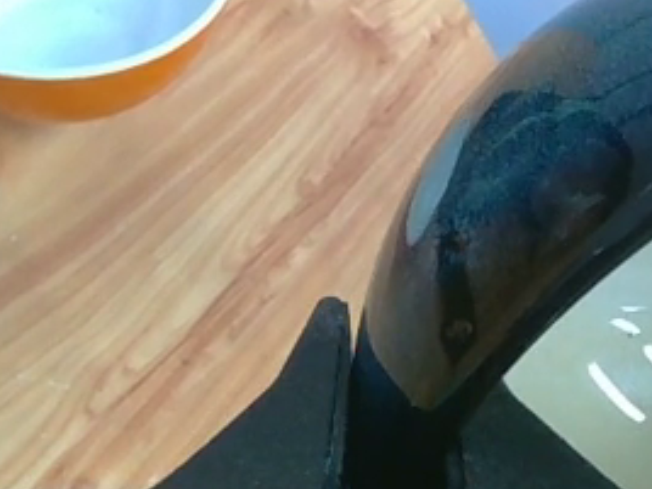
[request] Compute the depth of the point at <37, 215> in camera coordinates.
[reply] about 38.4 centimeters
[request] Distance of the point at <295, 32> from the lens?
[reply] about 55.9 centimeters
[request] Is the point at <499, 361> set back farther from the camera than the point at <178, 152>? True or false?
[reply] false
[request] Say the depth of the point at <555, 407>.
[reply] about 14.4 centimeters
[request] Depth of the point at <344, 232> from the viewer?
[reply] about 53.5 centimeters
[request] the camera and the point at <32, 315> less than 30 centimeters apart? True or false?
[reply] false
